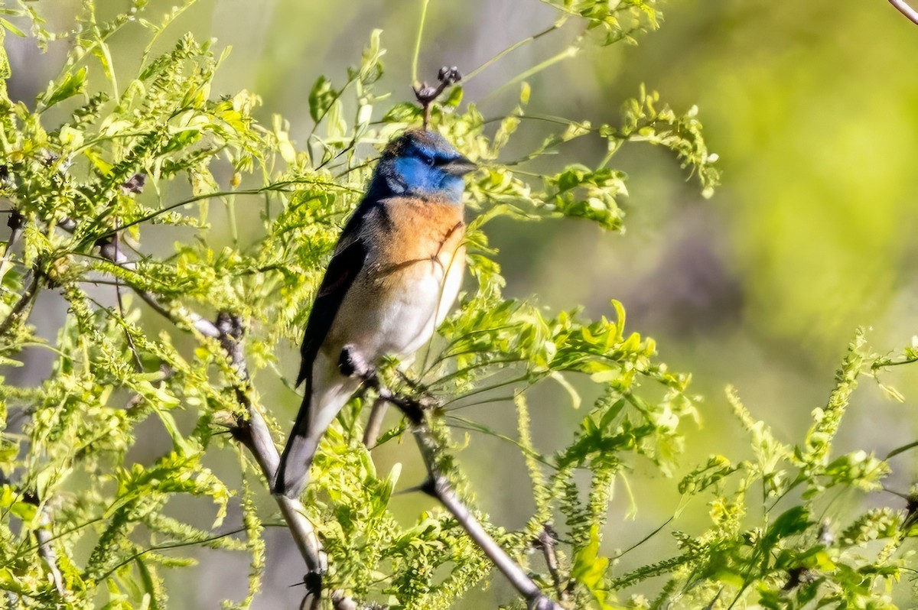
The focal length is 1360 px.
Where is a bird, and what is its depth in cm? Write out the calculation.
Position in the image: (380, 283)
Edges: (284, 494), (449, 142)
Apparent size = sqrt((449 - 284)^2 + (494 - 142)^2) = 389 px
Physical size: about 13.3 cm
Distance from the camera = focal length * physical size / apparent size = 1360 * 13.3 / 389 = 46.5 cm
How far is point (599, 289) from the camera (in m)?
0.58
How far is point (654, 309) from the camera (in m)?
0.60
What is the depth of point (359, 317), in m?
0.48
